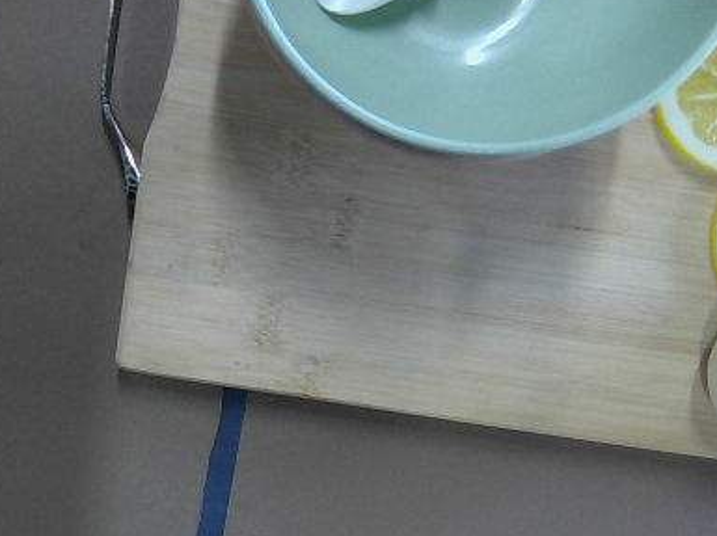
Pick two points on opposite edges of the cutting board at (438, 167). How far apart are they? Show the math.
True span ≈ 19.5 cm
Edge pixels: (153, 125), (712, 208)
Apparent span = sqrt((712 - 153)^2 + (208 - 125)^2) = 565 px
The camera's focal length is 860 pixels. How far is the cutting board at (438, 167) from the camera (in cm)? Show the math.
Depth = focal length * true span / apparent span = 860 * 19.5 / 565 = 29.7 cm
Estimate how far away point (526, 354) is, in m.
0.303
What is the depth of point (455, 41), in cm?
27.2
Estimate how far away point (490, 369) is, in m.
0.304
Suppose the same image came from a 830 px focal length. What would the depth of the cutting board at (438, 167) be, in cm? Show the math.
Depth = focal length * true span / apparent span = 830 * 19.5 / 565 = 28.6 cm
